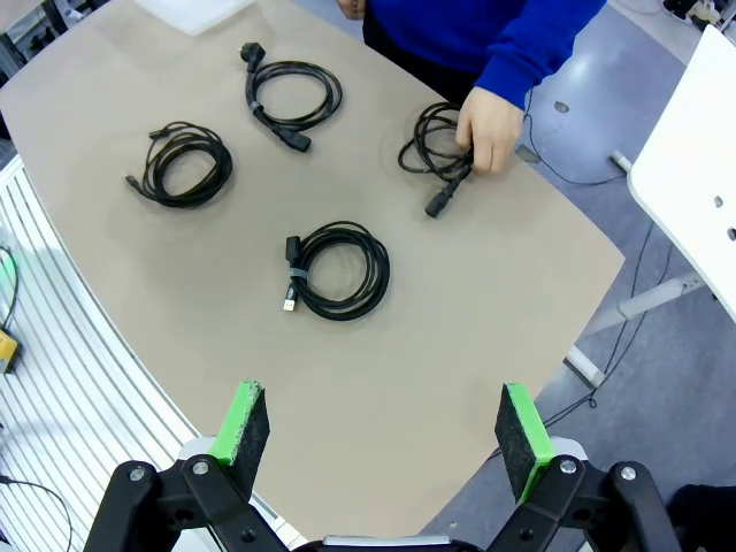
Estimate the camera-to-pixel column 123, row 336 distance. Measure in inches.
19.1
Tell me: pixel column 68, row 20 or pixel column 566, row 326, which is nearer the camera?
pixel column 566, row 326
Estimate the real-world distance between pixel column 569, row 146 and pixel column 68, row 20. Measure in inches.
93.9
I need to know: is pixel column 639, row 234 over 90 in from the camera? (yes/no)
no
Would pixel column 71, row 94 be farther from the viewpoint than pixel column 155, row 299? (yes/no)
yes
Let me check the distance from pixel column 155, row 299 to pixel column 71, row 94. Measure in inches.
19.6
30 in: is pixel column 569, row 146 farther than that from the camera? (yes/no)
yes
